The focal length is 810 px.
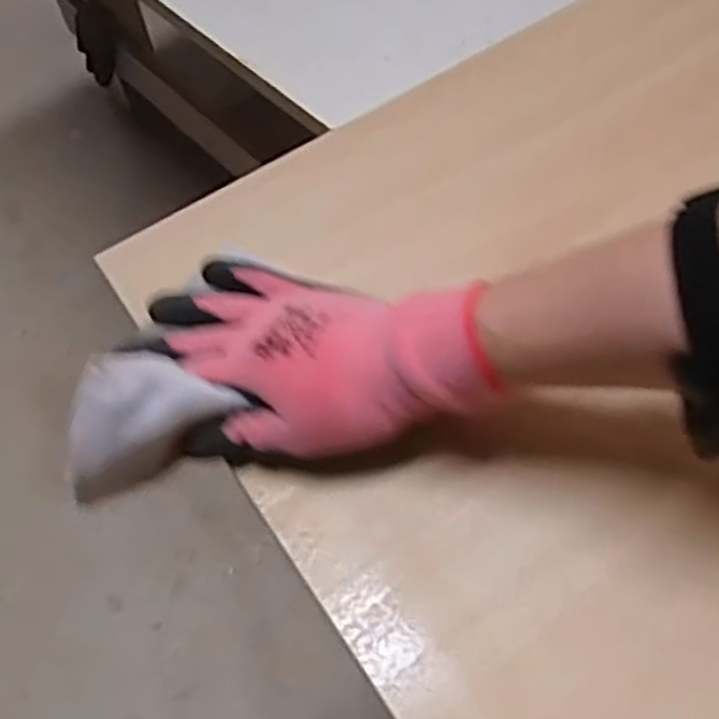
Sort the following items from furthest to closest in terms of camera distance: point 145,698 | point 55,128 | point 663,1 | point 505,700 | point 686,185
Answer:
point 55,128 → point 145,698 → point 663,1 → point 686,185 → point 505,700

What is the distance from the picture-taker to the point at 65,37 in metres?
1.715

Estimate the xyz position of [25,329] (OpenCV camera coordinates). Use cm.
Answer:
(-56.8, -5.8, 142.8)

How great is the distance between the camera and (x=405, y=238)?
1.581 ft

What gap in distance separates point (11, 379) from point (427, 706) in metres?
1.153

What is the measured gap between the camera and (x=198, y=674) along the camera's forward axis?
108.9 cm

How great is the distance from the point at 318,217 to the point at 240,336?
0.361ft

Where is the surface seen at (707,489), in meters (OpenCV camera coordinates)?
(0.160, 0.058, 0.374)

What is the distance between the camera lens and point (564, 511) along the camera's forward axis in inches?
14.69

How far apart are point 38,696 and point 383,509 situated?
0.888m

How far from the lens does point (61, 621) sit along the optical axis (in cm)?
114.0

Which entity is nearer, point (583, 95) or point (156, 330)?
point (156, 330)

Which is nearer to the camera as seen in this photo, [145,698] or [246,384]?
[246,384]

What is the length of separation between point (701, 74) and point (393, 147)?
230 mm

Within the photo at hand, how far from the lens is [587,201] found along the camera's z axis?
0.497 m

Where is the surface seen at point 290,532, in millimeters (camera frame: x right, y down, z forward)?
(-30, 76, 384)

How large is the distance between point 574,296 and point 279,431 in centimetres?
14.6

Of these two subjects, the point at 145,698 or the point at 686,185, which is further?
the point at 145,698

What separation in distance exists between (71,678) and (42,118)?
3.566 ft

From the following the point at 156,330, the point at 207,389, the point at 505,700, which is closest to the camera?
the point at 505,700

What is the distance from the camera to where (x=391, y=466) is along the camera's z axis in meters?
0.395

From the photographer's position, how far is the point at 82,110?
167.9 cm

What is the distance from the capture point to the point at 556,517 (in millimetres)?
372
